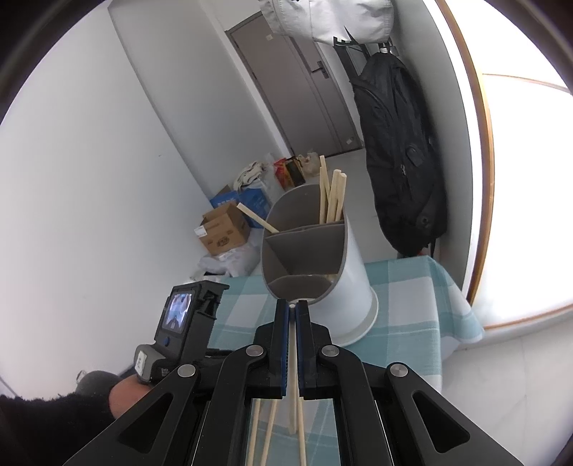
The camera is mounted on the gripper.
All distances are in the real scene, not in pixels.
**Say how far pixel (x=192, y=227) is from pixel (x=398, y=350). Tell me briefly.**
Somewhere around 1.32 metres.

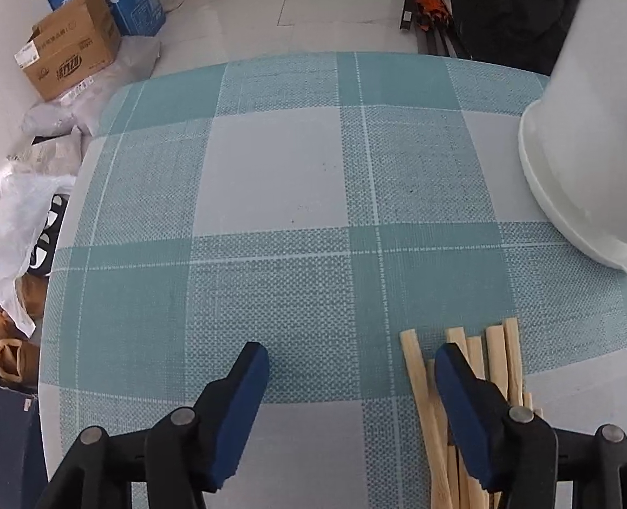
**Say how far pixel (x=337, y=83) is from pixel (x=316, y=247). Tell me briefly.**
Somewhere around 0.10 metres.

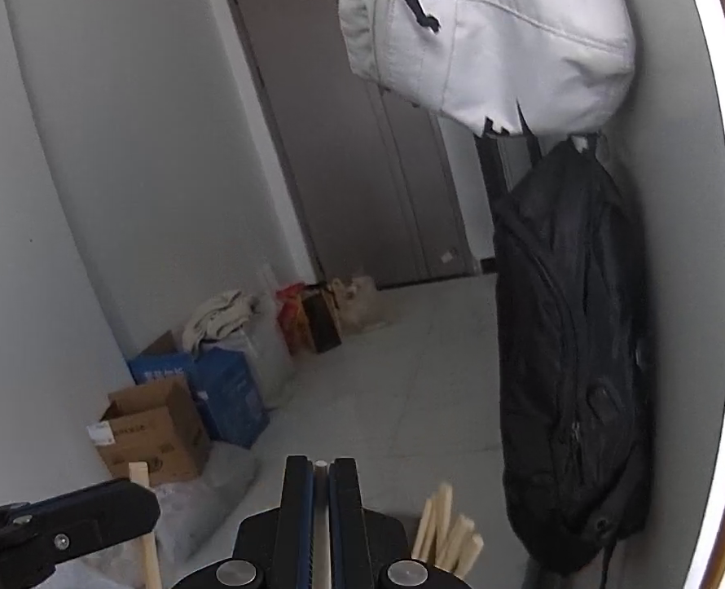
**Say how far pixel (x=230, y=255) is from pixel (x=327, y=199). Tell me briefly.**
Somewhere around 0.71 metres.

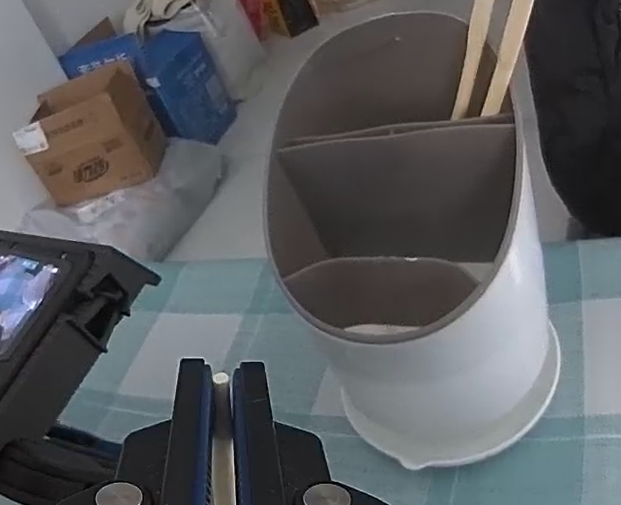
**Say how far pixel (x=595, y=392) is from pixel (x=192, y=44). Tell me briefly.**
Somewhere around 1.36 metres.

